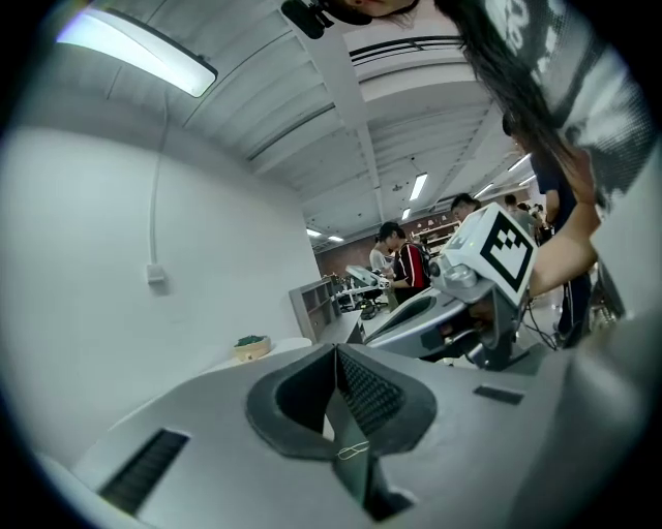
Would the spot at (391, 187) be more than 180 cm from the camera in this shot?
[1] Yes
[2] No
[1]
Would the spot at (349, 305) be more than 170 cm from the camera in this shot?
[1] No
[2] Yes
[2]
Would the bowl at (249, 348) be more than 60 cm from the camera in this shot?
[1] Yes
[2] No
[1]
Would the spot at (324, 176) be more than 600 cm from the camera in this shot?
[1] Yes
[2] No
[2]
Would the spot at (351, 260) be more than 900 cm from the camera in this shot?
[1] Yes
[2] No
[2]
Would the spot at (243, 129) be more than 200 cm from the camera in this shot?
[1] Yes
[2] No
[2]
